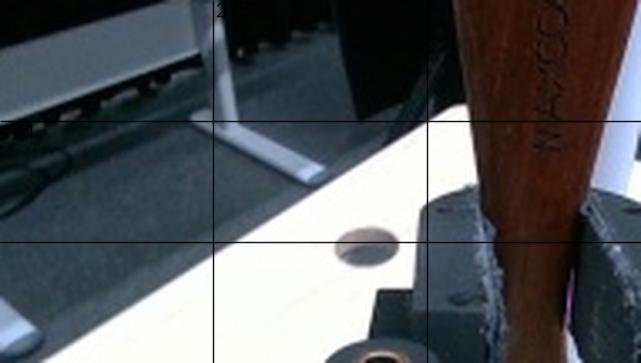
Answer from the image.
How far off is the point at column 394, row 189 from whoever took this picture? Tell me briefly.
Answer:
Maybe 0.64 m.
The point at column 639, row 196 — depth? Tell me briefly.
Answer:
Roughly 0.60 m from the viewpoint.
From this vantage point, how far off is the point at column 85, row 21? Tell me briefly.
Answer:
Maybe 2.18 m.
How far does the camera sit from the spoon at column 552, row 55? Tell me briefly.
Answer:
Roughly 0.08 m from the viewpoint.
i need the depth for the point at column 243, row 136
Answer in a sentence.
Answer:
It's roughly 2.10 m from the lens.
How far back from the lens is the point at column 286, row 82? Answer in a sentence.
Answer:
I'd estimate 2.48 m.
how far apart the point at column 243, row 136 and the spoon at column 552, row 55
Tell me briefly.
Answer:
Straight line: 2.04 m.
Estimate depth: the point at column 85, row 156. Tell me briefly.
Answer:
Close to 2.14 m.
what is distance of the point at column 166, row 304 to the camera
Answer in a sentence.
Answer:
I'd estimate 0.54 m.
